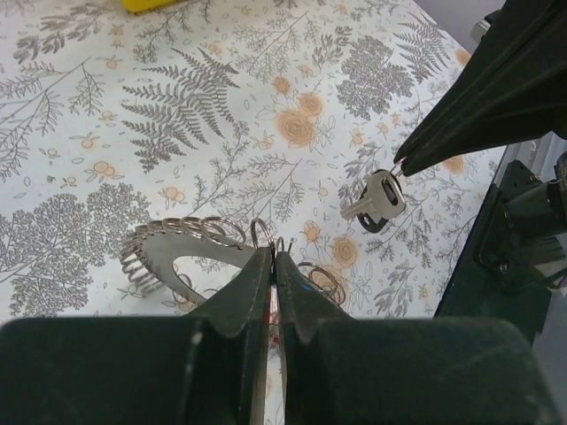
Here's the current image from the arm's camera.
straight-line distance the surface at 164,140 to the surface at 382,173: 21.2 centimeters
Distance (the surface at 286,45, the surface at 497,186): 33.3 centimeters
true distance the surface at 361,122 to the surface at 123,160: 26.7 centimeters
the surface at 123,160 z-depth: 29.4 centimeters
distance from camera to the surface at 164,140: 31.4 centimeters
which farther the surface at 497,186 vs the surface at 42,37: The surface at 497,186
